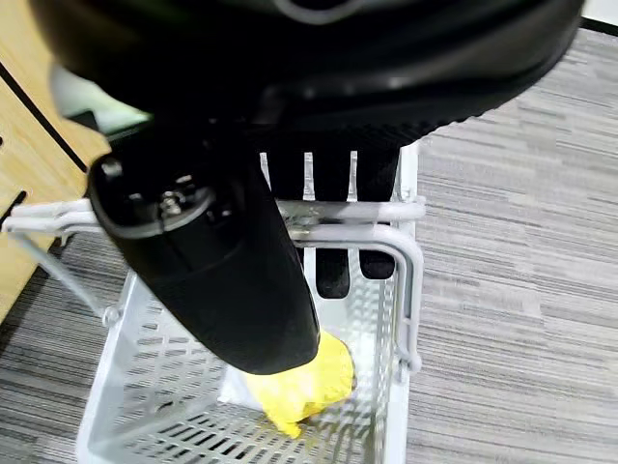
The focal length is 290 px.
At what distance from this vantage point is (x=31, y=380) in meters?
0.55

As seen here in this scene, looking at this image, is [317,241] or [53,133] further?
[53,133]

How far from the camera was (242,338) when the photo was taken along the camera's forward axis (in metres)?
0.08

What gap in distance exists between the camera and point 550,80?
45.78 inches

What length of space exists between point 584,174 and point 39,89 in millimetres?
1426

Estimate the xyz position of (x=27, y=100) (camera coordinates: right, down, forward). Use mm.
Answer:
(-494, -250, 501)

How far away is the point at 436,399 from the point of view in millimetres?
573

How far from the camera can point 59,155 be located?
0.58 m

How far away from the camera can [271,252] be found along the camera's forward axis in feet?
0.22

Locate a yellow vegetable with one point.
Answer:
(303, 382)

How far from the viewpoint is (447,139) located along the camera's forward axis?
947 mm

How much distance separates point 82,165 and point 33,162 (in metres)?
0.12

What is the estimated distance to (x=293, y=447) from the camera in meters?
0.32

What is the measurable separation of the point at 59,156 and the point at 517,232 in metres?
1.10

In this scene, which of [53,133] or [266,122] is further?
[53,133]

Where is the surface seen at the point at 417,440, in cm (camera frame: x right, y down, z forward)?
(20.2, 36.7, 53.8)

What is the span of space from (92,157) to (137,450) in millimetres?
655

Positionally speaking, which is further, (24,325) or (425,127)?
(24,325)
